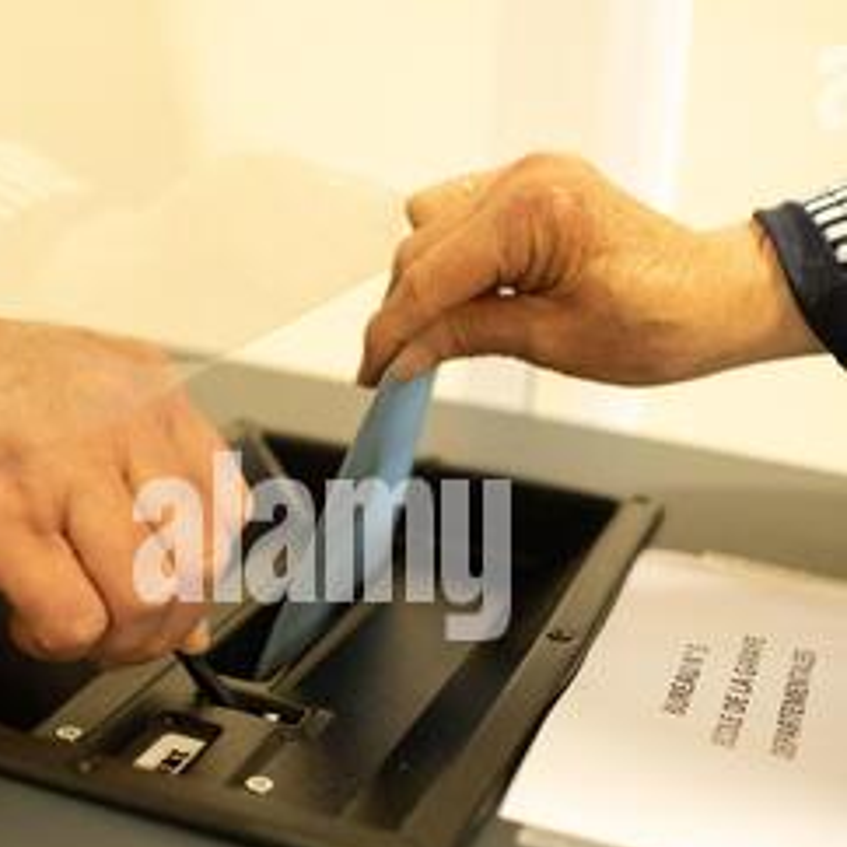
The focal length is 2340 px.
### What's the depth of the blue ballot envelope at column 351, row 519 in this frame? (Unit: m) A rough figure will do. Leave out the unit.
0.72

